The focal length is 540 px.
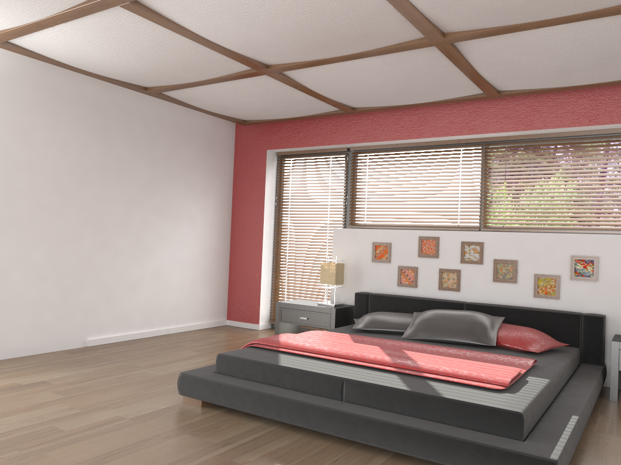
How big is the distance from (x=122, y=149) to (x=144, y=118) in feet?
1.42

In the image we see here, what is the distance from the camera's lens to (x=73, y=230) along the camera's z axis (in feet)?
15.7

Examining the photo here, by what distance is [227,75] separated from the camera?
4.38 m

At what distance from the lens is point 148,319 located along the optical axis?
18.1ft

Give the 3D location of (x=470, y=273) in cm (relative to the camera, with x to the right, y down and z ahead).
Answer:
(144, 37, 484)

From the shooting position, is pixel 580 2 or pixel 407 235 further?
pixel 407 235

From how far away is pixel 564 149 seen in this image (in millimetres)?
4709

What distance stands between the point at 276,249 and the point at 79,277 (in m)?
2.27

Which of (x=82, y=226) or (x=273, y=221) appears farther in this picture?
(x=273, y=221)

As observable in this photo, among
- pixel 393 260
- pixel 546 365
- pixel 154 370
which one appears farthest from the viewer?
pixel 393 260

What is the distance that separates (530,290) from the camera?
457 centimetres

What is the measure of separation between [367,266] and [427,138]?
55.0 inches

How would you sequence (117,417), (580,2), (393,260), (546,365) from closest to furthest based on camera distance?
(580,2) → (117,417) → (546,365) → (393,260)

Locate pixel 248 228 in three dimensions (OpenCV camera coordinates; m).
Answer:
(-0.74, -0.05, 6.39)

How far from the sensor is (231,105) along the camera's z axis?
514 cm

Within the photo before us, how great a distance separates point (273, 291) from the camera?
6.35m

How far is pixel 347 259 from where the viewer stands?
5531 mm

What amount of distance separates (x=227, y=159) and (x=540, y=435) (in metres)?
4.82

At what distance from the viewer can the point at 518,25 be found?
124 inches

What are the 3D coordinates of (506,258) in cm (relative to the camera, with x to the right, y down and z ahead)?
(171, 23, 468)

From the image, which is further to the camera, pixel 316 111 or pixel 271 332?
pixel 271 332

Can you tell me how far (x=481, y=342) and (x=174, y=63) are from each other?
307 cm

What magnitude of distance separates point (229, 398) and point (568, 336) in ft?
8.96
